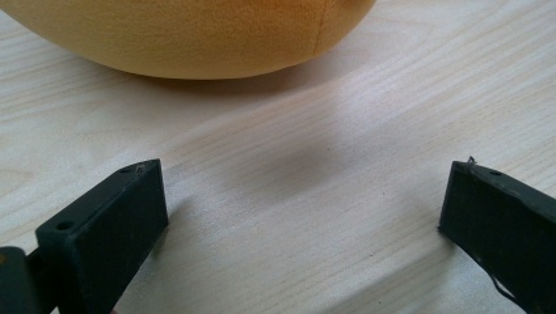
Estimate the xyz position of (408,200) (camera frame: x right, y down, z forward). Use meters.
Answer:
(0.047, 0.016, 0.102)

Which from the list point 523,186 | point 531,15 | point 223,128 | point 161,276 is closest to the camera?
point 523,186

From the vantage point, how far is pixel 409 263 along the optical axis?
9.3 cm

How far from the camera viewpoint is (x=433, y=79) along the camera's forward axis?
12.6cm

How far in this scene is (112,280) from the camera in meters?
0.062

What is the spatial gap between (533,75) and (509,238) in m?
0.101

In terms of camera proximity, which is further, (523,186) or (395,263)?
(395,263)

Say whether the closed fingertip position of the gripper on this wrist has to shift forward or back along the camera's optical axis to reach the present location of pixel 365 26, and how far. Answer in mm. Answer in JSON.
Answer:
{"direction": "forward", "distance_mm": 27}

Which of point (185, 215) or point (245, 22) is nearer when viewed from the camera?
point (245, 22)

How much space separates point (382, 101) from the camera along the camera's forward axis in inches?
4.75

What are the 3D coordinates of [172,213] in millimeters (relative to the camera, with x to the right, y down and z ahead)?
(-37, 20, 101)

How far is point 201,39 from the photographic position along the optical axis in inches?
3.07

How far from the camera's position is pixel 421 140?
4.42 inches

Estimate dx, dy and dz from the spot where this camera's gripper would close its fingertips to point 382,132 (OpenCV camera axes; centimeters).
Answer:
(3.2, -1.7, 0.1)

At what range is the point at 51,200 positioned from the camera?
10.3 centimetres

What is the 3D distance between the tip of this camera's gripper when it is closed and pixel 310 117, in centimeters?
2.5

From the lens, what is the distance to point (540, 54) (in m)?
0.132

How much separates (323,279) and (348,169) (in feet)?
0.131

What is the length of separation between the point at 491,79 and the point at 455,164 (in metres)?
0.073

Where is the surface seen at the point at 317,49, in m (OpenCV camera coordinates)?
(0.013, -0.035, 0.091)

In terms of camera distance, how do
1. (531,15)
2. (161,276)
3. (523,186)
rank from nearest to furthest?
1. (523,186)
2. (161,276)
3. (531,15)

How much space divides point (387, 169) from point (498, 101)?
0.202 ft

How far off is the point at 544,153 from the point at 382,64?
7.2cm

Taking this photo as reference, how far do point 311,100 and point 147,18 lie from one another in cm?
6.9

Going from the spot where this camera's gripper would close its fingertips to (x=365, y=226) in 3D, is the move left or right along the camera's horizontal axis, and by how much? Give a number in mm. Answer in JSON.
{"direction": "right", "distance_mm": 20}

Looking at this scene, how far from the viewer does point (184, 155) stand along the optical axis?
0.110 m

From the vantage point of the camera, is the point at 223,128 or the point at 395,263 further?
the point at 223,128
